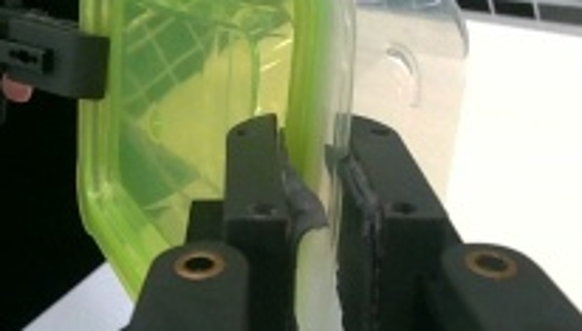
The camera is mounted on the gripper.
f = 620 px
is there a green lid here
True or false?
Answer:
true
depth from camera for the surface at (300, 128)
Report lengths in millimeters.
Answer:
about 100 millimetres
